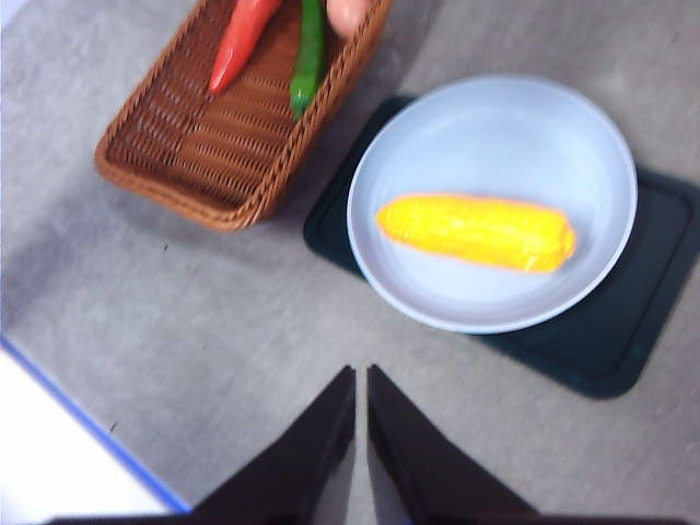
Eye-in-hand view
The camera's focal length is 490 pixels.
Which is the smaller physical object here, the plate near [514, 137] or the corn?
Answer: corn
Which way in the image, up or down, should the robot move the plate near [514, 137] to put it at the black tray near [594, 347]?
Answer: down
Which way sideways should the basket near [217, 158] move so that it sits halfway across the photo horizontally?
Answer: right
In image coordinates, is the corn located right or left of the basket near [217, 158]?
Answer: right
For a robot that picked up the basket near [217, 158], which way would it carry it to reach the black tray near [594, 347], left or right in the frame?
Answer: right
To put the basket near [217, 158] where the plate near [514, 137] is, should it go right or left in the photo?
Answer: right
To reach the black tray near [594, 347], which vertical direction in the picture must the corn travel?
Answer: down
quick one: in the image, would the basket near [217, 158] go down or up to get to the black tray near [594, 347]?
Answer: down
